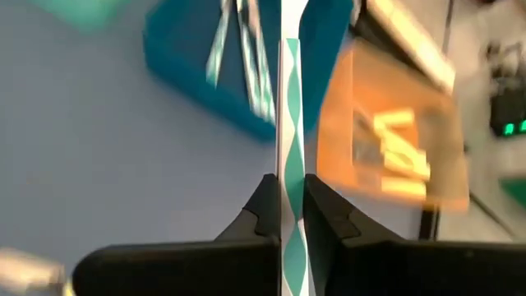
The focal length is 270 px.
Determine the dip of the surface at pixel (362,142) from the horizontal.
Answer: about 6 deg
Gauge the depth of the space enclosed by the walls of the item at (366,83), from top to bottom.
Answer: about 5.8 cm
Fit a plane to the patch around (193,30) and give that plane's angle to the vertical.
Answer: about 89 deg
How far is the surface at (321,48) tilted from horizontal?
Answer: about 84 deg
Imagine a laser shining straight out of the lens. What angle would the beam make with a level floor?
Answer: about 58 deg
